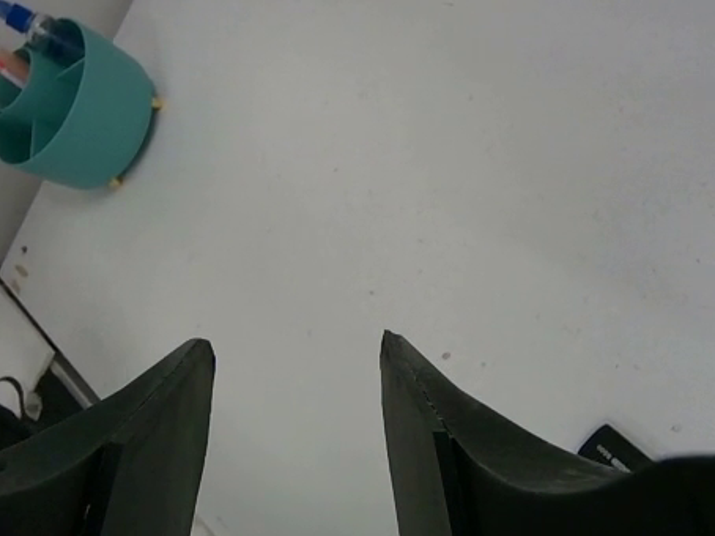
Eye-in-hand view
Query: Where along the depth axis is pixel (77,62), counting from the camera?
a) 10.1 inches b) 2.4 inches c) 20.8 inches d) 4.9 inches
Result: c)
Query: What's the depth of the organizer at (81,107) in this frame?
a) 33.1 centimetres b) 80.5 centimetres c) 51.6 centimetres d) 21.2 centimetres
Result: c)
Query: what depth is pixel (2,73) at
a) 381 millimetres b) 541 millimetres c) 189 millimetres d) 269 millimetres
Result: b)
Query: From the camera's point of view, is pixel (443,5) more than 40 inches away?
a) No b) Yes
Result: a)
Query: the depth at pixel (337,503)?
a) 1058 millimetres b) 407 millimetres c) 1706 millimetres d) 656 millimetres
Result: b)
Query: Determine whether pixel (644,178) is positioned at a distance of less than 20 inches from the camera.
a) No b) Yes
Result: b)
